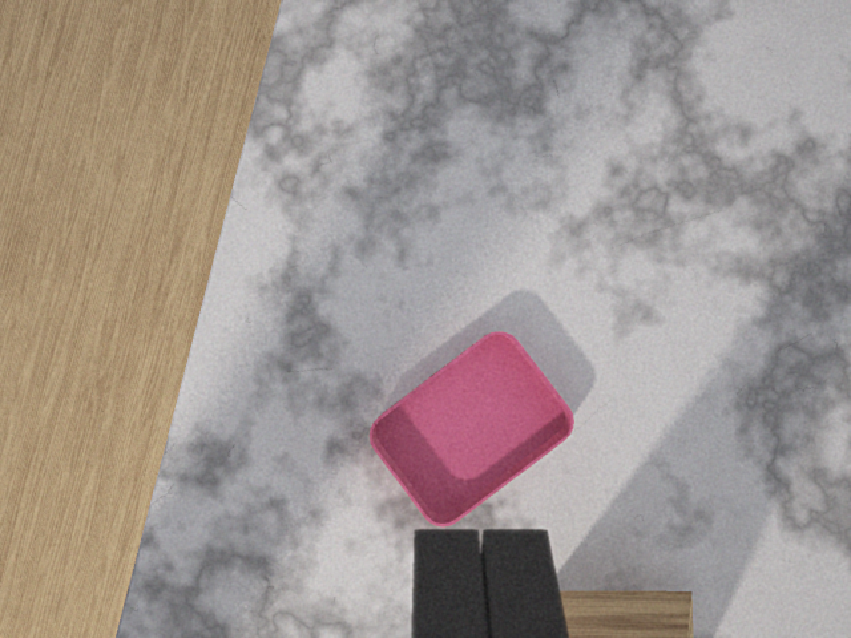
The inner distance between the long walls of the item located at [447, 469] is 6 cm.
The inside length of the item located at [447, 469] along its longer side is 9 cm.
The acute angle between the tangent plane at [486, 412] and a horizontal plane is 0 degrees.
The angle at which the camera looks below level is 87 degrees.
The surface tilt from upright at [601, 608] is 0 degrees.
